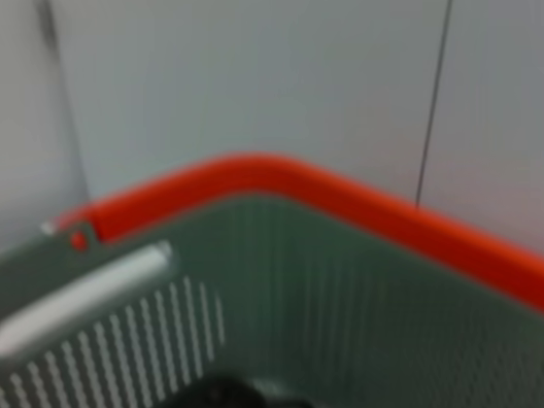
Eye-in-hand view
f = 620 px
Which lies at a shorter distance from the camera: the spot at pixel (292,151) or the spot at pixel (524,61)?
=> spot at pixel (524,61)
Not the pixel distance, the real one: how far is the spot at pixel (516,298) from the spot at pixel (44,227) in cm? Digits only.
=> 23.7
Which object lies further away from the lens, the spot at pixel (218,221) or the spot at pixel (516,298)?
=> spot at pixel (218,221)
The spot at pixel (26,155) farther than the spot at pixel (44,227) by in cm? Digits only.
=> 36.7
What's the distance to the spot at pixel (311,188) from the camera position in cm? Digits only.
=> 36.8
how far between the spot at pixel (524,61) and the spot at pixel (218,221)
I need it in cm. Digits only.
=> 19.2
